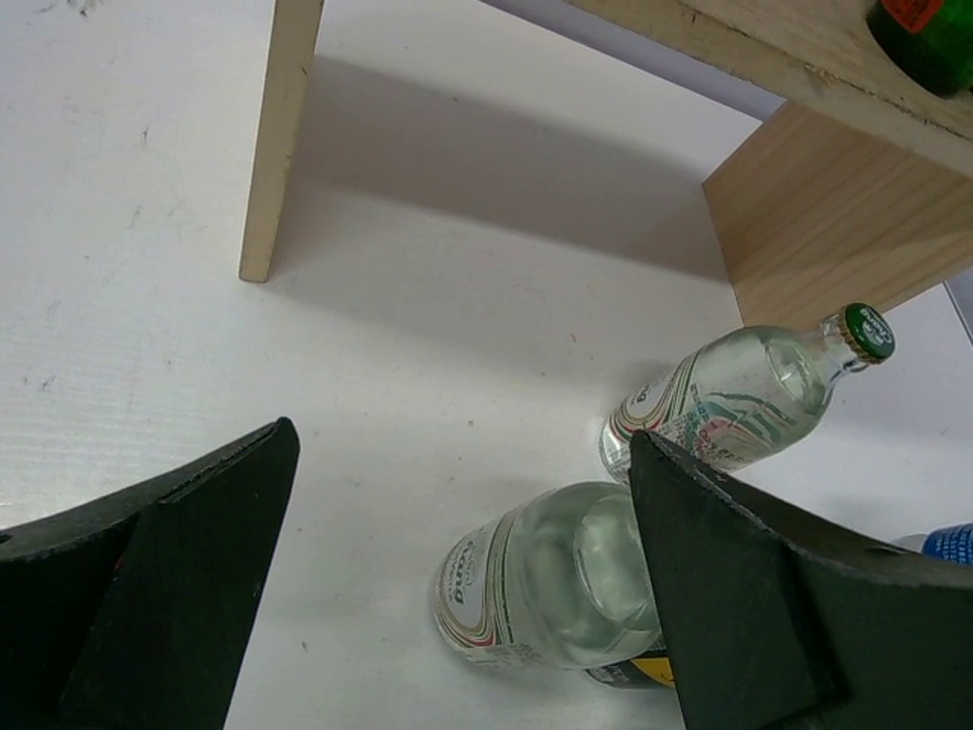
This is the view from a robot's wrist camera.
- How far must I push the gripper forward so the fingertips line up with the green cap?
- 0.089 m
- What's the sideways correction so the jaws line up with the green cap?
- right by 0.164 m
